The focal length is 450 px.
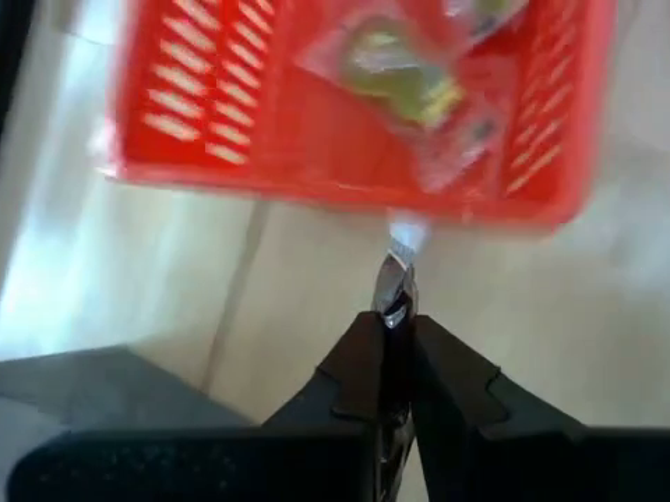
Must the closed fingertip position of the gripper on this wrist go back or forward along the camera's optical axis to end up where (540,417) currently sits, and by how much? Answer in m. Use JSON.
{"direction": "back", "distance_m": 0.050}

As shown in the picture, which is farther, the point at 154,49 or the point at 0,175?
the point at 0,175

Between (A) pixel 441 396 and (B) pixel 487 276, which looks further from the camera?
(B) pixel 487 276

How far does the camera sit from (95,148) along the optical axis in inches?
7.92

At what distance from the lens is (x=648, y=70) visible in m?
0.14

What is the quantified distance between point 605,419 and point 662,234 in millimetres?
62

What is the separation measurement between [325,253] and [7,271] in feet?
0.51

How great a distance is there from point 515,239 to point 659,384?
0.209 ft

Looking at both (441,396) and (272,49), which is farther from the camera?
(272,49)

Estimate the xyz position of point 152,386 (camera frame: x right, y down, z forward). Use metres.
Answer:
(-0.072, 0.054, 0.181)

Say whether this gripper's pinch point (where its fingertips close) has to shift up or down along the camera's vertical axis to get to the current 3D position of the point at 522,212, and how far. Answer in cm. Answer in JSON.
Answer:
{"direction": "up", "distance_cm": 2.7}

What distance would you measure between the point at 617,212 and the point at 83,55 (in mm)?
223

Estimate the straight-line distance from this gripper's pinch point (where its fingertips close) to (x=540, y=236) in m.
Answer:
0.07

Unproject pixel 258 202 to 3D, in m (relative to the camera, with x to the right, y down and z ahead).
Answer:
(-0.029, -0.019, 0.178)

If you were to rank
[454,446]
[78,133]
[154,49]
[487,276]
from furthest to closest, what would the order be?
1. [78,133]
2. [487,276]
3. [154,49]
4. [454,446]

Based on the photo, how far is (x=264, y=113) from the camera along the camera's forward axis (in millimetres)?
173

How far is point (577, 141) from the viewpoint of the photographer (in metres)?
0.08

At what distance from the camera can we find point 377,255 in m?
0.16

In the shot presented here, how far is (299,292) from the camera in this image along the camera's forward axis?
17.3 centimetres

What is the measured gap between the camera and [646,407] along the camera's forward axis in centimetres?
13.9

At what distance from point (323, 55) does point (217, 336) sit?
0.380ft

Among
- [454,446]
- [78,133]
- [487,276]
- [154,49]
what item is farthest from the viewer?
[78,133]

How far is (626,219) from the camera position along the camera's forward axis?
14.0 centimetres

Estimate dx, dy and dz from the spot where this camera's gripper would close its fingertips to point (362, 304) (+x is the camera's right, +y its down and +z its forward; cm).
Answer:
(-0.5, 0.0, 5.7)

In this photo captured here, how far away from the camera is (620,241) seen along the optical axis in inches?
5.54

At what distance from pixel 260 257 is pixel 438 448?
0.12 meters

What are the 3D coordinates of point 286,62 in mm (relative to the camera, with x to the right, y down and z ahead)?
(-18, -70, 170)
